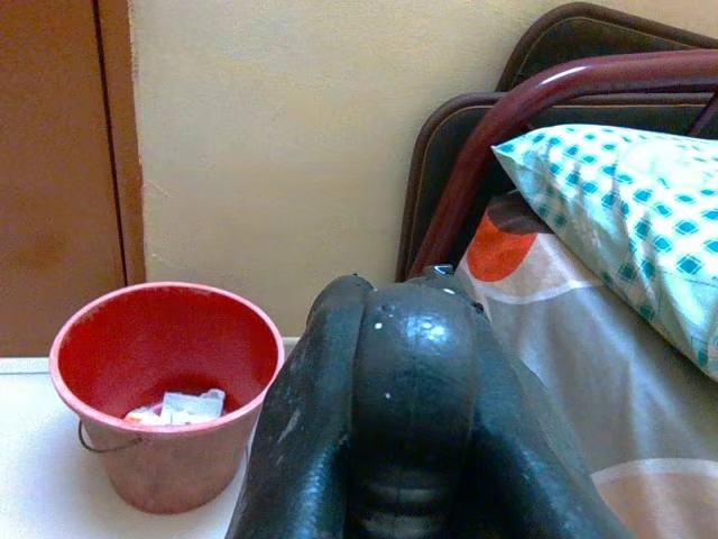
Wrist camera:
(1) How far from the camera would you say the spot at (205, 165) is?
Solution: 702 millimeters
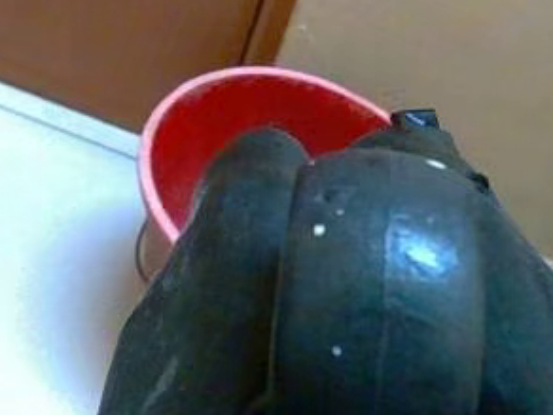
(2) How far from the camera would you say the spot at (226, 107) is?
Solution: 762 millimeters
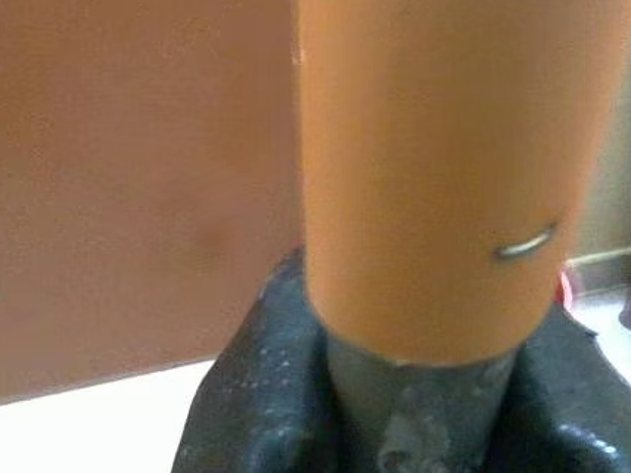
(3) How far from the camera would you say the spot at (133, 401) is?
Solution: 989 millimeters
